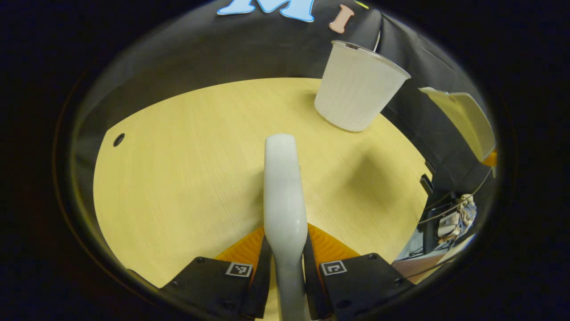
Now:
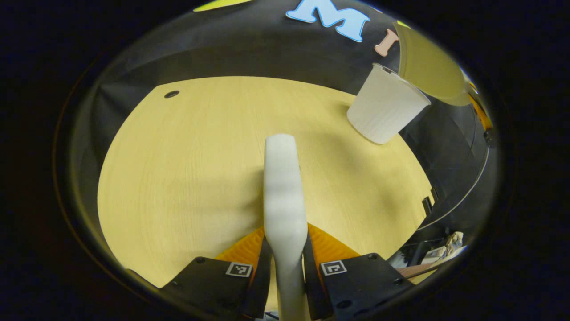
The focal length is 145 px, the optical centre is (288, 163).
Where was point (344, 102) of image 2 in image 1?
[309, 90]
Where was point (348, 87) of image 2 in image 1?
[309, 71]
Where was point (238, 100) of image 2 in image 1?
[182, 125]
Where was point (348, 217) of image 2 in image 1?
[343, 240]
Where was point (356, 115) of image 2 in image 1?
[325, 104]
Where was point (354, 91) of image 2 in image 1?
[317, 75]
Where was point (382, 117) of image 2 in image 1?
[358, 101]
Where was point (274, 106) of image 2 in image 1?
[223, 120]
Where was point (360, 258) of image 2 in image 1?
on the gripper
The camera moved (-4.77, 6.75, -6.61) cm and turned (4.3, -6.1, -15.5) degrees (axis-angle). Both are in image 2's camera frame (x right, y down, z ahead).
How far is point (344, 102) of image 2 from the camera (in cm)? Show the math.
Match in image 1: (309, 90)
Lens distortion: too large to triangulate
Depth by eye ~ 61.6 cm
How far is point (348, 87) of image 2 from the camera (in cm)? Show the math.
Match in image 1: (309, 71)
Lens distortion: too large to triangulate
Depth by eye ~ 71.2 cm
